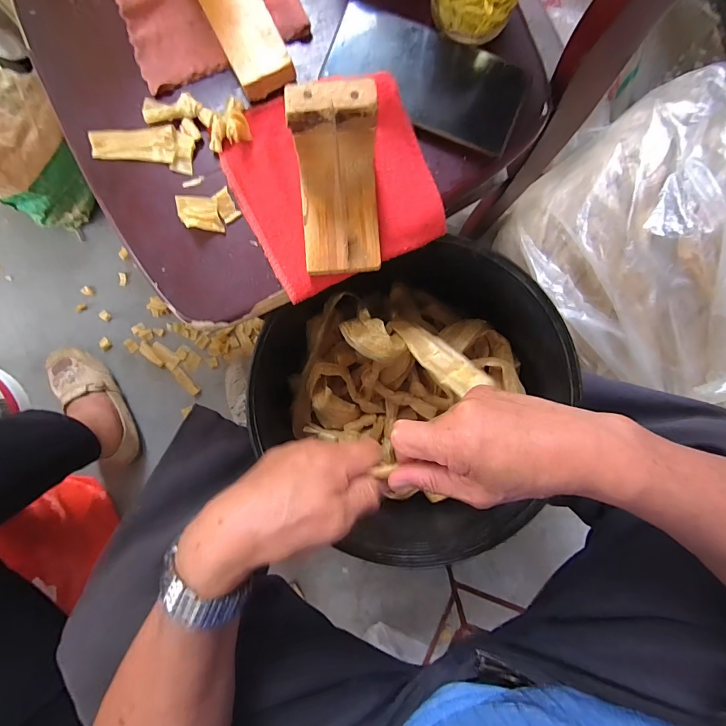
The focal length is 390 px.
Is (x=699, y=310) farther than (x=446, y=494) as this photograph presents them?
Yes

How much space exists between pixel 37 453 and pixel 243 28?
56.9cm

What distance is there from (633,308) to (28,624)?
82.4 centimetres

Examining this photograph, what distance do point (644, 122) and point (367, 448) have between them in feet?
1.901

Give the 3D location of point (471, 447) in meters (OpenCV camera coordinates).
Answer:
(0.068, 0.053, 0.245)

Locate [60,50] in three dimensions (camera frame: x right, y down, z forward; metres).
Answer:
(-0.260, -0.268, 0.335)

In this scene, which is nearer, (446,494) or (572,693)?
(446,494)

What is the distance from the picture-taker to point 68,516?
67.0 cm

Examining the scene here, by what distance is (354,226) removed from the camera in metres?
0.315

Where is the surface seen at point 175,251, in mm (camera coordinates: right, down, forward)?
(-160, -96, 334)

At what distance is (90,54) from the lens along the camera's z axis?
13.49 inches

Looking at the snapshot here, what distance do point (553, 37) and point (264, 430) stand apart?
1.504 ft

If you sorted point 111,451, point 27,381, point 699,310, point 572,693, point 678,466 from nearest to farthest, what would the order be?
point 678,466, point 572,693, point 699,310, point 111,451, point 27,381

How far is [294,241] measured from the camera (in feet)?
1.076

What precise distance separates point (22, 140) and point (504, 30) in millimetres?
727

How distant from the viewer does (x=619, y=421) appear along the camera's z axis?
25.2 cm

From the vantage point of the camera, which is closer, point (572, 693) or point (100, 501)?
point (572, 693)

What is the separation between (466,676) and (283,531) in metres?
0.296

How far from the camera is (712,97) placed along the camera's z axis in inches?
19.29

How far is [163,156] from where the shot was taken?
1.080ft

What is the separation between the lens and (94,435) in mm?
645

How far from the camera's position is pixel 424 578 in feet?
2.627

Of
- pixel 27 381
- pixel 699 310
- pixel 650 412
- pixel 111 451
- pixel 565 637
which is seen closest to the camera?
pixel 565 637
